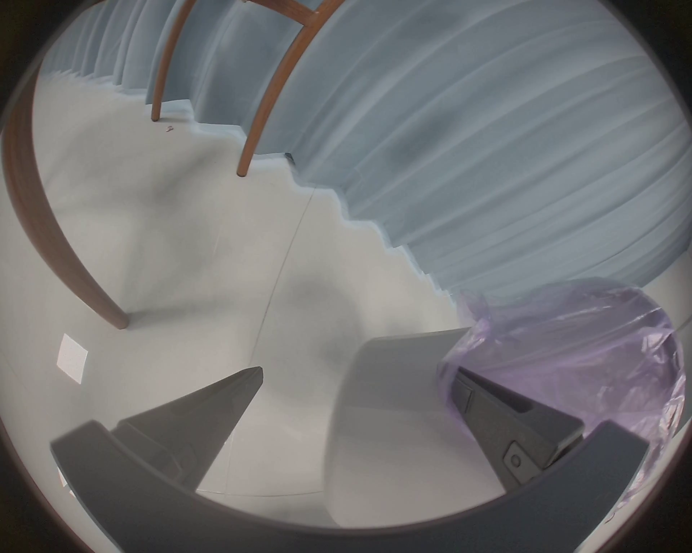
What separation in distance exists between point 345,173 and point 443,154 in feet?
0.985

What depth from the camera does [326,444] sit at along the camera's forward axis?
1.016 ft

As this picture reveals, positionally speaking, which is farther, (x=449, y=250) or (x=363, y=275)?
(x=449, y=250)

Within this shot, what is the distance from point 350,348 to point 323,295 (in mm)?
148

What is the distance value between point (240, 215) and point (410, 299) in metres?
0.634

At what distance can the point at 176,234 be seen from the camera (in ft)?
0.887

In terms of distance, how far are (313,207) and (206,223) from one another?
30.6 cm

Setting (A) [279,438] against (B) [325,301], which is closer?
(A) [279,438]

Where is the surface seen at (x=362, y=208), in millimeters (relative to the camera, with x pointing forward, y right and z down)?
(562, 53, -213)

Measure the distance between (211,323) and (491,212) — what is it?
0.867m

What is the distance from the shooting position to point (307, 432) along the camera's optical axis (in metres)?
0.298

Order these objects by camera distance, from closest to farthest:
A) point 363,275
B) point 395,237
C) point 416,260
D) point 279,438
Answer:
point 279,438 → point 363,275 → point 395,237 → point 416,260

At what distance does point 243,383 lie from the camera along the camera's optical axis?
74mm

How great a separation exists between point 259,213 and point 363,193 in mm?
314

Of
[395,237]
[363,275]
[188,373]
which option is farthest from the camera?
[395,237]

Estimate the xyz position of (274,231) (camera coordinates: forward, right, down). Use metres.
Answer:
(0.423, -0.171, -0.110)

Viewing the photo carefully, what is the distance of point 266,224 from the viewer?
415 mm

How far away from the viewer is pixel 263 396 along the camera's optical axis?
28.2 centimetres

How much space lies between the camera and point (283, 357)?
0.334 metres

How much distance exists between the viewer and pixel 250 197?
0.407 metres

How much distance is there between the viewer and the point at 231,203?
1.205ft

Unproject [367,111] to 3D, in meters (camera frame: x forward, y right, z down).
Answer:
(0.330, 0.047, -0.371)

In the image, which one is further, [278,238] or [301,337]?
[278,238]
